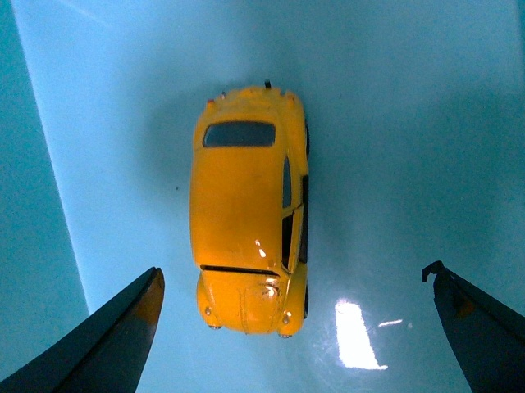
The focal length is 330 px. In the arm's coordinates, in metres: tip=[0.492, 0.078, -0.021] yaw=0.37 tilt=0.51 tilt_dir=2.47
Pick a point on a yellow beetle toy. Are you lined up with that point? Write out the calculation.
Yellow beetle toy: at (248, 209)
Going straight down, the gripper lands at: (299, 256)
Offset right in the picture ≈ -0.016 m
Offset up in the picture ≈ 0.018 m
Picture right, in the arm's axes = (cos(yaw), sin(yaw)) = (cos(0.37), sin(0.37)) = (0.932, 0.362)
Picture up, in the arm's axes = (-sin(yaw), cos(yaw)) = (-0.362, 0.932)
Move = offset right × picture right + offset up × picture up = -0.016 × (0.932, 0.362) + 0.018 × (-0.362, 0.932) = (-0.021, 0.011) m
New position = tip + move = (0.492, 0.078) + (-0.021, 0.011) = (0.471, 0.089) m
Length of the move = √((-0.021)² + 0.011²) = 0.024 m
Lined up (within 0.02 m)? 0.024 ≥ 0.02, so no
